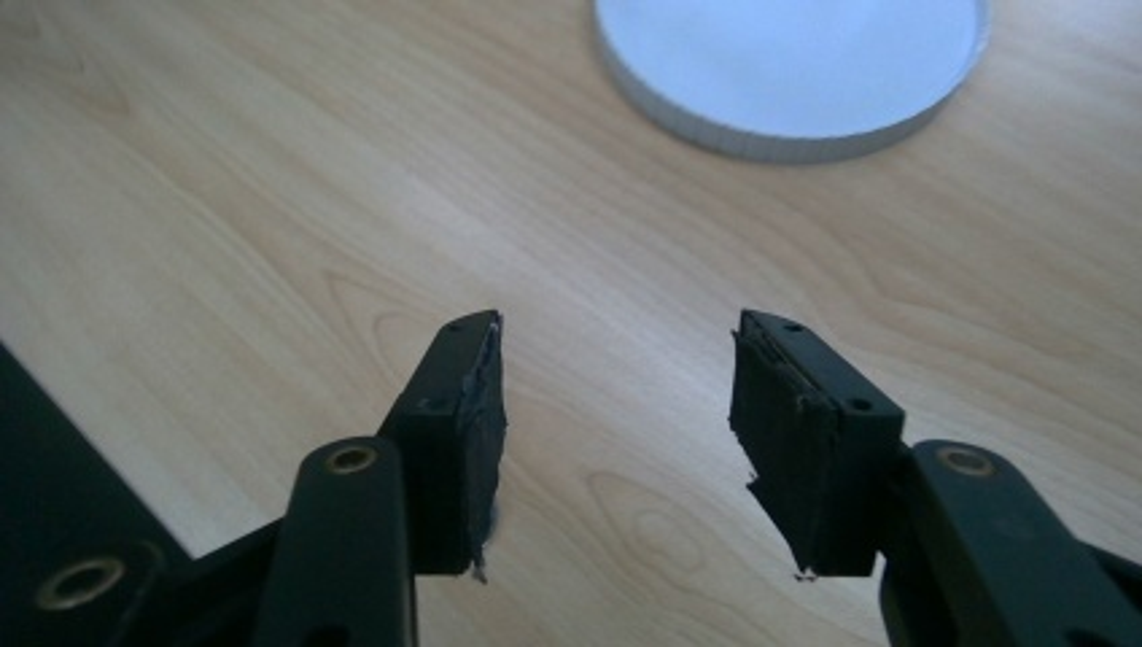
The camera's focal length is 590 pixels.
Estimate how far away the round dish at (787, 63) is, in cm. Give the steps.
True size ~ 14.1 cm
Edge pixels: (615, 82), (962, 82)
Apparent size = 962 - 615 = 347 px
Distance = focal length * true size / apparent size = 590 * 14.1 / 347 = 24.0 cm
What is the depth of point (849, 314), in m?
0.21
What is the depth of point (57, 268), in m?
0.24
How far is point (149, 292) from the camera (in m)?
0.23
